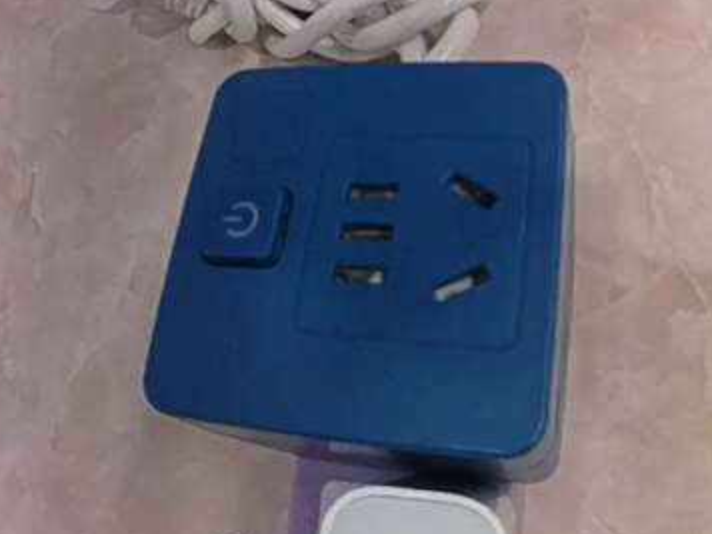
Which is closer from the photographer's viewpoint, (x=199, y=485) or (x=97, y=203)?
(x=199, y=485)

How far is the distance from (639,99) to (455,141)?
0.385 feet

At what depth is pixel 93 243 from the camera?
231mm

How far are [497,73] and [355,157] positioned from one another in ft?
0.082

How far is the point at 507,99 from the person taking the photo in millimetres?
101

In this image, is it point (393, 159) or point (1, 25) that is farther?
point (1, 25)

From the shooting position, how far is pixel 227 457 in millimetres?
191

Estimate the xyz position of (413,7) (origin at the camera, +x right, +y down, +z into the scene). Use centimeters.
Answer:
(1.5, -7.2, 18.7)

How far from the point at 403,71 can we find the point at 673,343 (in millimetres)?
106

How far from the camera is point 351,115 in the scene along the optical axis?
0.108 m

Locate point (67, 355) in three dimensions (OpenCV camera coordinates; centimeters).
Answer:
(-9.5, 2.9, 21.9)

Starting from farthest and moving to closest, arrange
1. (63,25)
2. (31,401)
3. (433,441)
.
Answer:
1. (63,25)
2. (31,401)
3. (433,441)

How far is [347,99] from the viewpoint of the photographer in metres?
0.109

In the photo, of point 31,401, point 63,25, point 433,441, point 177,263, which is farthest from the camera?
point 63,25

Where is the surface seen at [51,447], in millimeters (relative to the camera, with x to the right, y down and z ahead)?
(-99, 58, 209)

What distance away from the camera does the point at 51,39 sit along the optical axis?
27.9 cm

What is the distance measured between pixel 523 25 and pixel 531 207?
0.139 meters

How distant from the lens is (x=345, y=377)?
0.093 m

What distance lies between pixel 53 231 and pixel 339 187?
0.564ft

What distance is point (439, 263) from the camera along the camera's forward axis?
3.74 inches

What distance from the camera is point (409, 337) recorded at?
0.304ft
